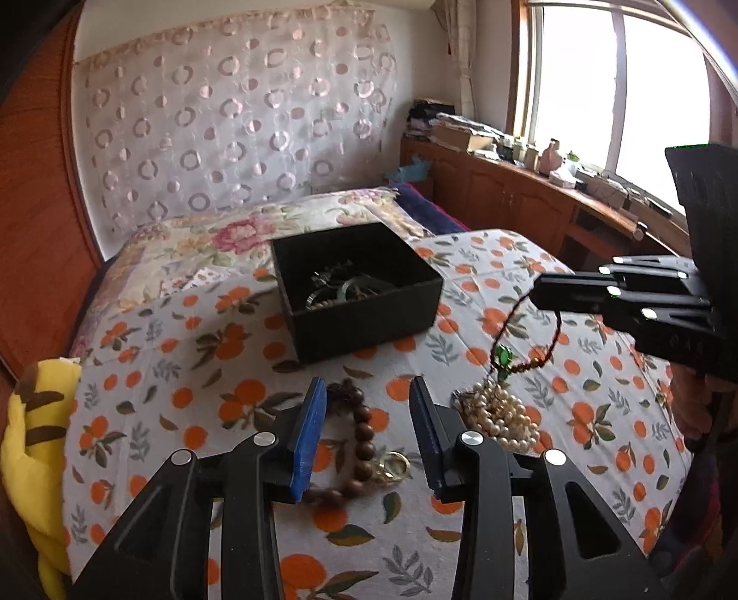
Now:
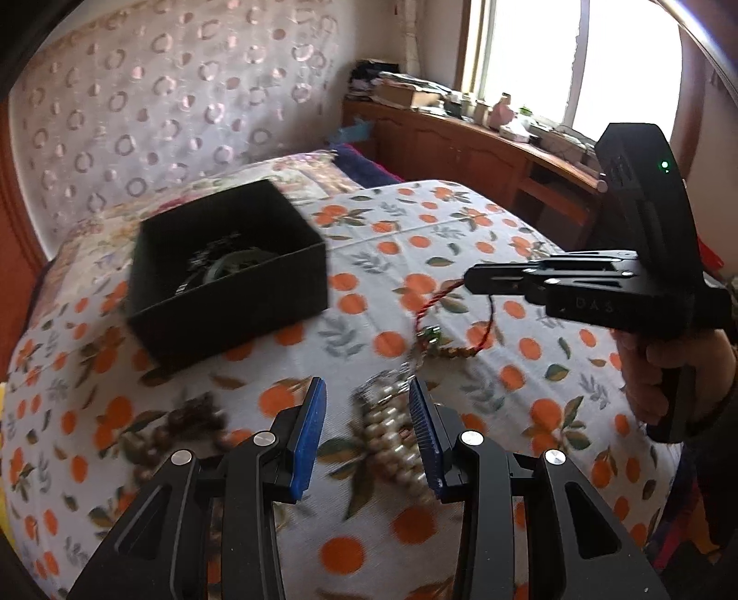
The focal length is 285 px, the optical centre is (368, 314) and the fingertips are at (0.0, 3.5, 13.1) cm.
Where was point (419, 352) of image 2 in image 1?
[495, 363]
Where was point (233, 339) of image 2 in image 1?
[360, 343]
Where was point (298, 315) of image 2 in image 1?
[412, 331]
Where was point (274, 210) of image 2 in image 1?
[387, 247]
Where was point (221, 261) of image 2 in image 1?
[349, 282]
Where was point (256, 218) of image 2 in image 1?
[368, 251]
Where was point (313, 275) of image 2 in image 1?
[432, 303]
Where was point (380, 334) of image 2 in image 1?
[469, 349]
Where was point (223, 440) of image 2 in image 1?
[362, 413]
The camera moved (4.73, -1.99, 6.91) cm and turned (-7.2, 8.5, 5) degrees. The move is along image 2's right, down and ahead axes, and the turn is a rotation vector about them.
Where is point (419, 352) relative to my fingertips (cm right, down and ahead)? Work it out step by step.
Match in image 1: (495, 363)
Lens distortion: too large to triangulate
Estimated depth ≈ 18.0 cm
Right of the camera = (x − centre x) × depth / focal length = (419 − 368) × 18.0 / 285 = 3.2 cm
Down from the camera = (y − centre y) × depth / focal length = (352 − 314) × 18.0 / 285 = 2.4 cm
From the fingertips = (right, down, depth) − fingertips = (3.2, 2.4, 18.0) − (0.0, 3.5, 13.1) = (3.2, -1.1, 4.9) cm
Is that point where the fingertips would close? no
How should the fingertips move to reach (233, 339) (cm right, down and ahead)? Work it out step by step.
Match in image 1: (360, 343)
Lens distortion: too large to triangulate
Estimated depth ≈ 16.5 cm
Right of the camera ≈ -8.5 cm
Down from the camera ≈ 1.6 cm
From the fingertips = (right, down, depth) − fingertips = (-8.5, 1.6, 16.5) − (0.0, 3.5, 13.1) = (-8.5, -1.9, 3.4) cm
Is that point where the fingertips would close? no
